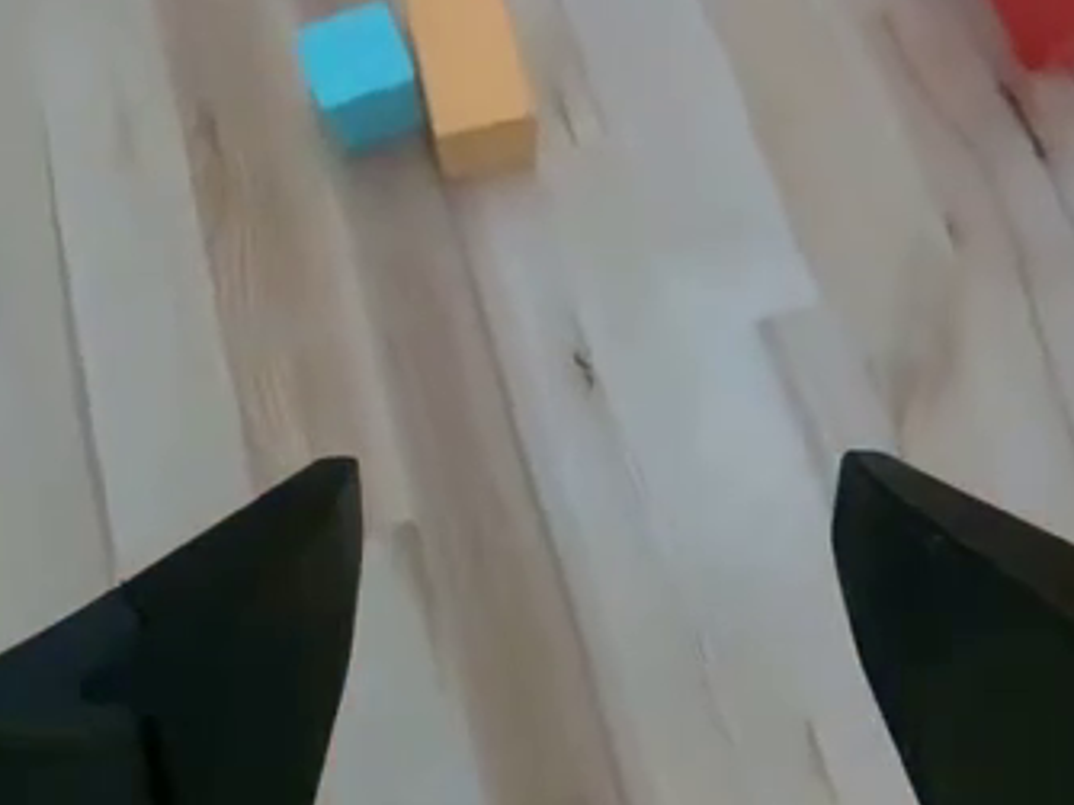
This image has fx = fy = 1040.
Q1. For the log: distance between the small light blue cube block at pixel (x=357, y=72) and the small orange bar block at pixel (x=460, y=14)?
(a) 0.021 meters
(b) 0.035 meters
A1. (b)

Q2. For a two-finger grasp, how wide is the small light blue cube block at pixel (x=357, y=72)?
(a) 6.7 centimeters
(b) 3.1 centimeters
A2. (b)

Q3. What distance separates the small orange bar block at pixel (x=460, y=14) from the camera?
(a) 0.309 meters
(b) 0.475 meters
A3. (a)

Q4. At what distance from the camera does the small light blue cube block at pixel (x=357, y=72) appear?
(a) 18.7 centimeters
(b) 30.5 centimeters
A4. (b)

